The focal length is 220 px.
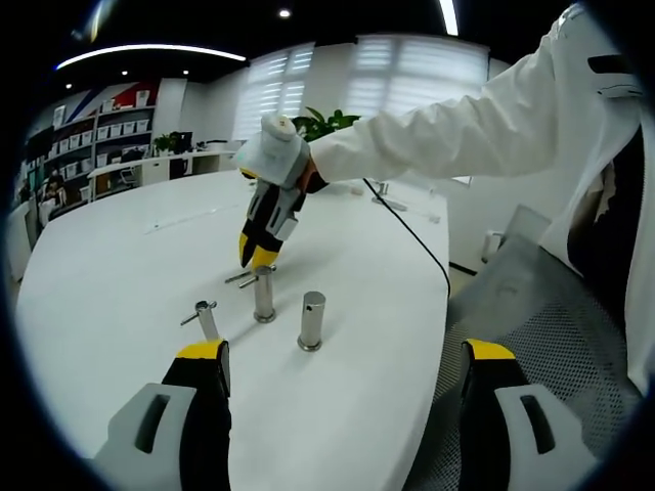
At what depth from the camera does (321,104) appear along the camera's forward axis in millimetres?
2422

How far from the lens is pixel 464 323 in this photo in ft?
0.886

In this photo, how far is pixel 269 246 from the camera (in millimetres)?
267

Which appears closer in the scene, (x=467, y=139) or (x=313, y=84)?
(x=467, y=139)

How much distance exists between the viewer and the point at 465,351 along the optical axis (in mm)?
92

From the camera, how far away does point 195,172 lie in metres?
2.969

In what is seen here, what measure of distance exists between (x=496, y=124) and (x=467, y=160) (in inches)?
2.65

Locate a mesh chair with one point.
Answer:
(553, 307)

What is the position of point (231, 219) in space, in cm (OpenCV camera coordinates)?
(-26.2, -7.2, 47.0)

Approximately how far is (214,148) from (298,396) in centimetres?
383.9

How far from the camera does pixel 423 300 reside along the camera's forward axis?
32.3 cm

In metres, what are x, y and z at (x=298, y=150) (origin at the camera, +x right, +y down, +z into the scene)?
(-0.047, -0.109, 0.219)

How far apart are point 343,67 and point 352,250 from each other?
2932 millimetres

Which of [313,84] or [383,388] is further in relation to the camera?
[313,84]

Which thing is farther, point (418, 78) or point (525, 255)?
point (418, 78)

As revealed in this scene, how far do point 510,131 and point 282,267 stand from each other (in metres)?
0.382

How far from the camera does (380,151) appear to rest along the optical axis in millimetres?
248

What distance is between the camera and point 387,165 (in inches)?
10.17
